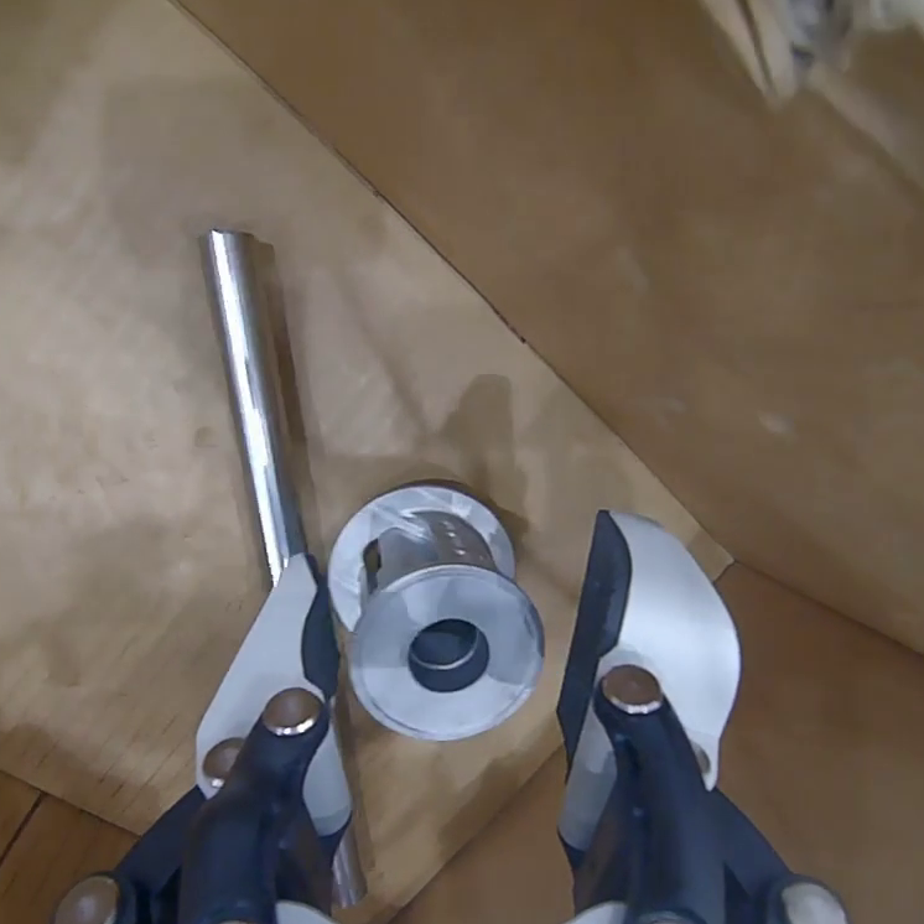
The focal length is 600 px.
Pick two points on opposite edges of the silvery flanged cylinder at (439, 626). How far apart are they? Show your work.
True size ≈ 7.1 cm
Opposite edges: (406, 486), (466, 736)
Size in pixels = √((466 − 406)² + (736 − 486)²) = 257 px
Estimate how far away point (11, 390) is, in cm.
16.1
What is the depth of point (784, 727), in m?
0.181
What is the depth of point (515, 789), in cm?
24.4
